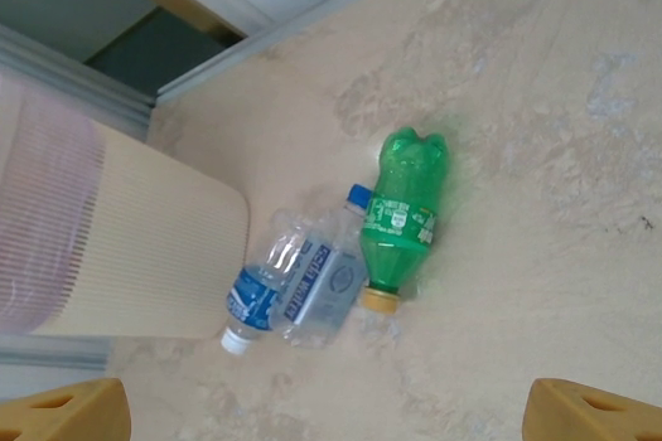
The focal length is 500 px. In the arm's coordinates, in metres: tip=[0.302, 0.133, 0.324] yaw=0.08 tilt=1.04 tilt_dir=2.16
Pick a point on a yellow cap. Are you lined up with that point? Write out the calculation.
Yellow cap: pixel (382, 301)
Spot straight below the gripper: (644, 416)
Gap right in the picture ≈ -0.166 m
Gap up in the picture ≈ 0.092 m
Picture right, in the arm's axes = (cos(yaw), sin(yaw)) = (cos(0.08), sin(0.08)) = (0.997, 0.080)
Picture up, in the arm's axes = (-sin(yaw), cos(yaw)) = (-0.080, 0.997)
Move = gap right × picture right + gap up × picture up = -0.166 × (0.997, 0.080) + 0.092 × (-0.080, 0.997) = (-0.173, 0.078) m
New position = tip + move = (0.302, 0.133) + (-0.173, 0.078) = (0.129, 0.211) m
Distance to move = √((-0.173)² + 0.078²) = 0.190 m
Lined up (within 0.02 m)? 0.190 ≥ 0.02, so no
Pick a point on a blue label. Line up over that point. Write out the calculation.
Blue label: pixel (251, 297)
Spot straight below the gripper: (644, 416)
Gap right in the picture ≈ -0.312 m
Gap up in the picture ≈ 0.113 m
Picture right, in the arm's axes = (cos(yaw), sin(yaw)) = (cos(0.08), sin(0.08)) = (0.997, 0.080)
Picture up, in the arm's axes = (-sin(yaw), cos(yaw)) = (-0.080, 0.997)
Move = gap right × picture right + gap up × picture up = -0.312 × (0.997, 0.080) + 0.113 × (-0.080, 0.997) = (-0.320, 0.088) m
New position = tip + move = (0.302, 0.133) + (-0.320, 0.088) = (-0.018, 0.221) m
Distance to move = √((-0.320)² + 0.088²) = 0.332 m
Already lined up (within 0.02 m)? 0.332 ≥ 0.02, so no
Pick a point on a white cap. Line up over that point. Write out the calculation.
White cap: pixel (233, 344)
Spot straight below the gripper: (644, 416)
Gap right in the picture ≈ -0.355 m
Gap up in the picture ≈ 0.074 m
Picture right, in the arm's axes = (cos(yaw), sin(yaw)) = (cos(0.08), sin(0.08)) = (0.997, 0.080)
Picture up, in the arm's axes = (-sin(yaw), cos(yaw)) = (-0.080, 0.997)
Move = gap right × picture right + gap up × picture up = -0.355 × (0.997, 0.080) + 0.074 × (-0.080, 0.997) = (-0.360, 0.045) m
New position = tip + move = (0.302, 0.133) + (-0.360, 0.045) = (-0.058, 0.178) m
Distance to move = √((-0.360)² + 0.045²) = 0.363 m
Already lined up (within 0.02 m)? 0.363 ≥ 0.02, so no
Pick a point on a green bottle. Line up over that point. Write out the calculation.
Green bottle: pixel (414, 161)
Spot straight below the gripper: (644, 416)
Gap right in the picture ≈ -0.121 m
Gap up in the picture ≈ 0.203 m
Picture right, in the arm's axes = (cos(yaw), sin(yaw)) = (cos(0.08), sin(0.08)) = (0.997, 0.080)
Picture up, in the arm's axes = (-sin(yaw), cos(yaw)) = (-0.080, 0.997)
Move = gap right × picture right + gap up × picture up = -0.121 × (0.997, 0.080) + 0.203 × (-0.080, 0.997) = (-0.137, 0.193) m
New position = tip + move = (0.302, 0.133) + (-0.137, 0.193) = (0.165, 0.326) m
Distance to move = √((-0.137)² + 0.193²) = 0.237 m
Already lined up (within 0.02 m)? 0.237 ≥ 0.02, so no
